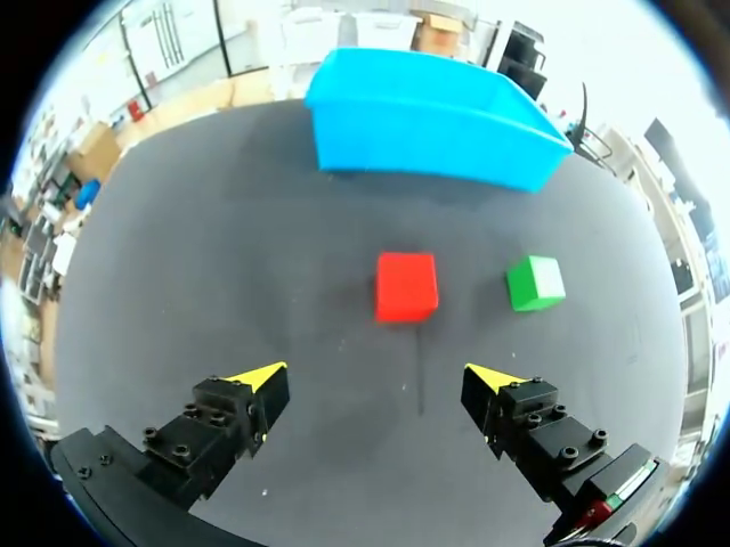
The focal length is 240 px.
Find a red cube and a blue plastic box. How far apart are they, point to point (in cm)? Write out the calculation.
Red cube: pixel (406, 291), depth ≈ 11.9 cm
Blue plastic box: pixel (391, 111), depth ≈ 13.3 cm
Gap in the image plane ≈ 11.9 cm
Depth gap = 13.3 − 11.9 = 1.4 cm
Distance = √(gap in the image plane² + depth gap²) = √(11.9² + 1.4²) = 12.0 cm
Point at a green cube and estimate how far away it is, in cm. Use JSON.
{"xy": [533, 279], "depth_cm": 13.1}
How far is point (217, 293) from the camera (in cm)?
13.6
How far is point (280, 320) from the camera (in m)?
0.135
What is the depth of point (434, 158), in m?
0.176
